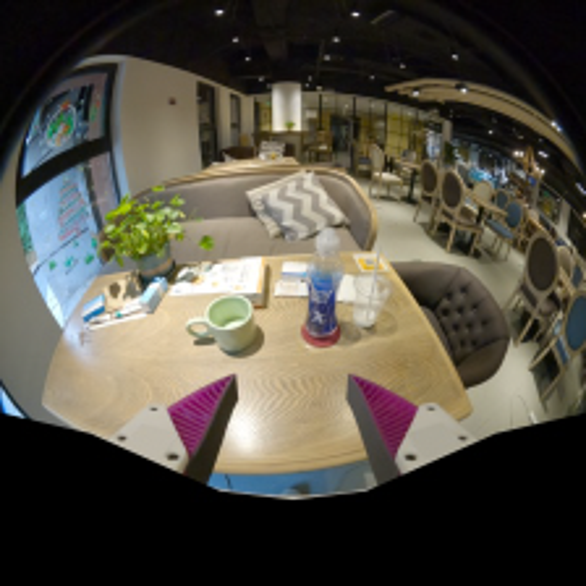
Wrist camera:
Q1. Which is farther from the spot the photo was taken from, the zigzag cushion at (307, 202) or the worktop at (158, 367)?
A1. zigzag cushion

Q2. Work out how much farther point (289, 163) lies from the camera than the grey sofa at (221, 228) does. (Unit: m) Round it.
A2. 0.9

Q3. I'm trying to tell which is farther from the camera, the potted plant at (137, 236) or point (294, 150).
A3. point (294, 150)

Q4. nearer the camera? the dark armchair at (461, 310) or point (432, 137)
A4. dark armchair at (461, 310)

Q5. Could you estimate how far point (328, 275) is from the camera in m? Round it.
A5. 0.4

